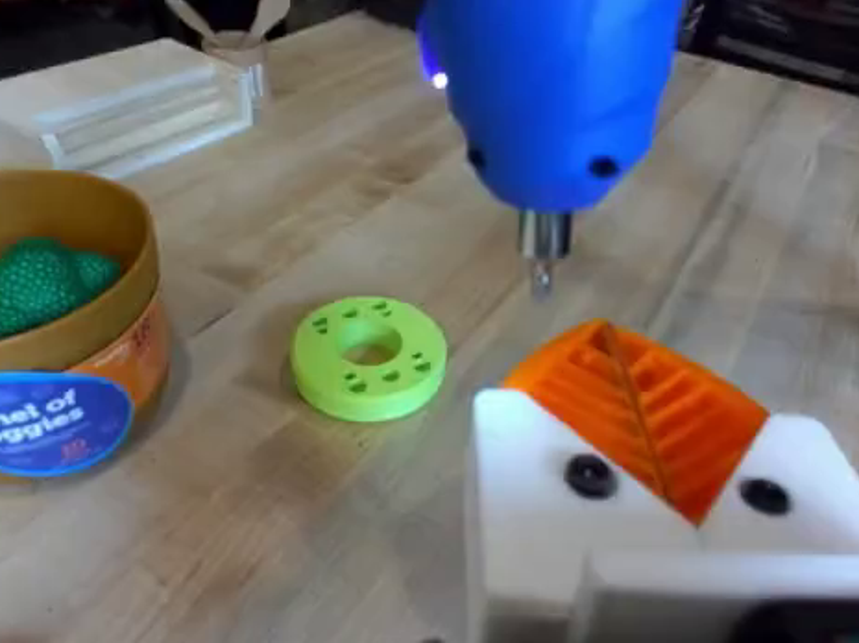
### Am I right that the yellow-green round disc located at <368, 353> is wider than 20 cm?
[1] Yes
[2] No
[2]

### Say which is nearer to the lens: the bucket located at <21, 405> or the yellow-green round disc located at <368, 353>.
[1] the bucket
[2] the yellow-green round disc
[1]

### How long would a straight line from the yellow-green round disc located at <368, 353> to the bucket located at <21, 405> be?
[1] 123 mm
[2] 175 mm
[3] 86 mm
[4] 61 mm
[2]

